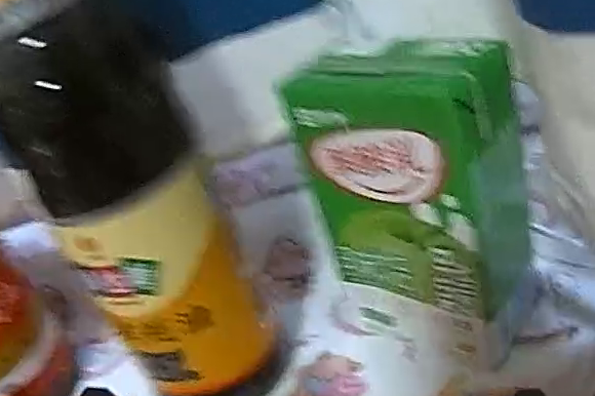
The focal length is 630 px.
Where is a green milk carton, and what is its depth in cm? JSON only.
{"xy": [406, 134], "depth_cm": 17.4}
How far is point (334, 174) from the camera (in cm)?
20.2
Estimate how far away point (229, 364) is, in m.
0.21
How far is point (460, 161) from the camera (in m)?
0.17
